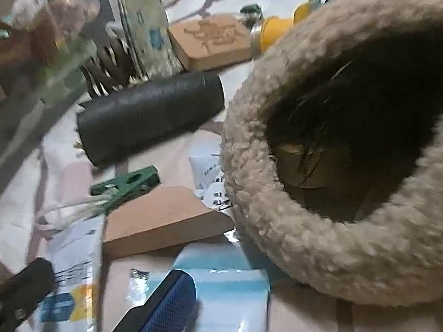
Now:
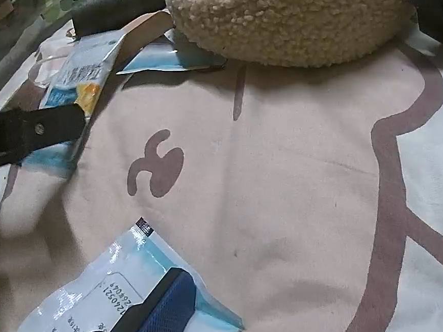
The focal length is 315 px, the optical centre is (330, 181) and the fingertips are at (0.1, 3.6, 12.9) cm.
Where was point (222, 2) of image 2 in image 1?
[342, 261]
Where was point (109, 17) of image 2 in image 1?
[127, 136]
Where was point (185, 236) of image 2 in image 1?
out of view
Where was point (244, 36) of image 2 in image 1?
[369, 297]
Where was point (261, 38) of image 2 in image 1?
[391, 298]
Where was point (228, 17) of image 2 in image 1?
[348, 278]
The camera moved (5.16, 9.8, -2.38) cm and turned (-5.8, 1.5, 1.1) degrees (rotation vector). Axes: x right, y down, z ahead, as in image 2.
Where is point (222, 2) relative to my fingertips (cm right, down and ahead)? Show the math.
Same point in image 1: (342, 261)
Lens distortion: too large to triangulate
Depth by eye ≈ 12.2 cm
Right of the camera ≈ -5.0 cm
Down from the camera ≈ -8.3 cm
Offset = (right, down, depth) − fingertips = (-5.0, -8.3, 12.2) − (0.1, 3.6, 12.9) = (-5.1, -11.9, -0.7) cm
Between the fingers? no
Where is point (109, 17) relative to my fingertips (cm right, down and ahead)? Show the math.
Same point in image 1: (127, 136)
Lens distortion: too large to triangulate
Depth by eye ≈ 19.2 cm
Right of the camera ≈ -19.0 cm
Down from the camera ≈ -14.2 cm
Offset = (right, down, depth) − fingertips = (-19.0, -14.2, 19.2) − (0.1, 3.6, 12.9) = (-19.1, -17.8, 6.3) cm
Between the fingers? no
